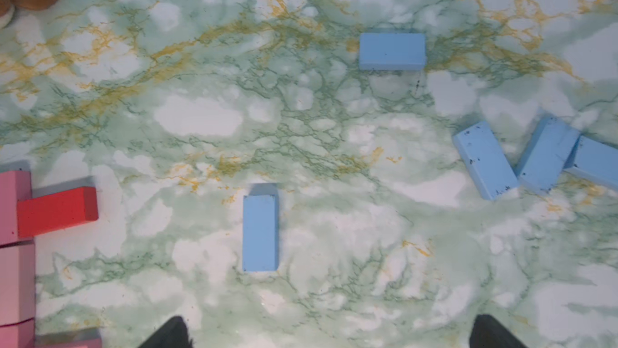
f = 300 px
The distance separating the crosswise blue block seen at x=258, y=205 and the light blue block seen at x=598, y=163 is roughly 12 inches.
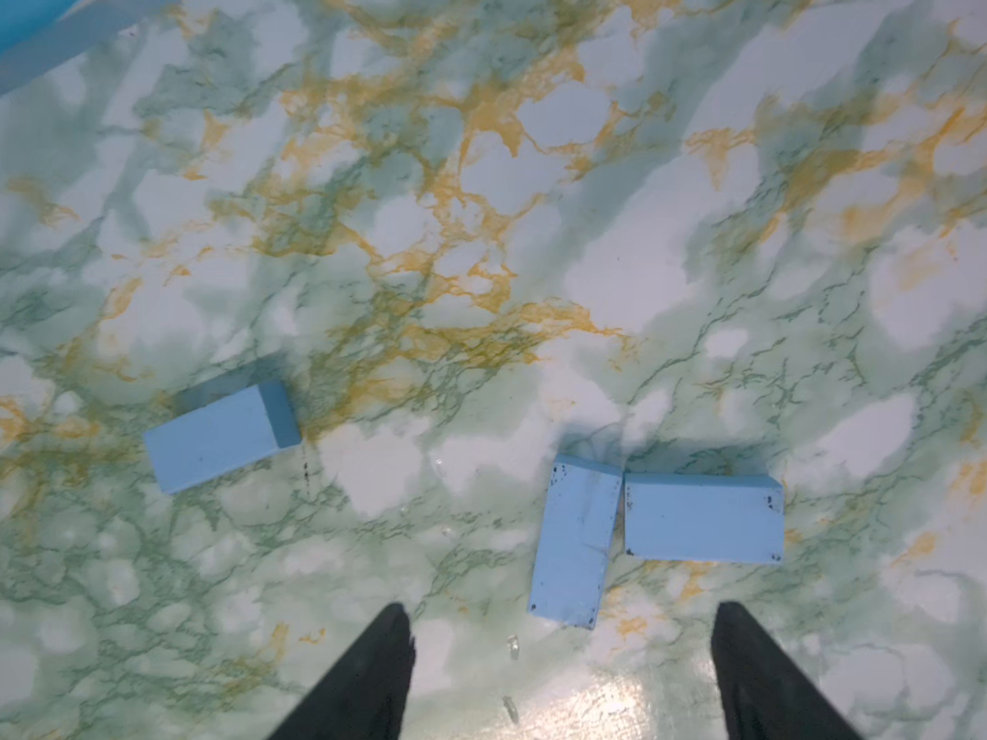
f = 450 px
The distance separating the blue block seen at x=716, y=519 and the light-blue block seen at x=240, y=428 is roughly 8 inches.
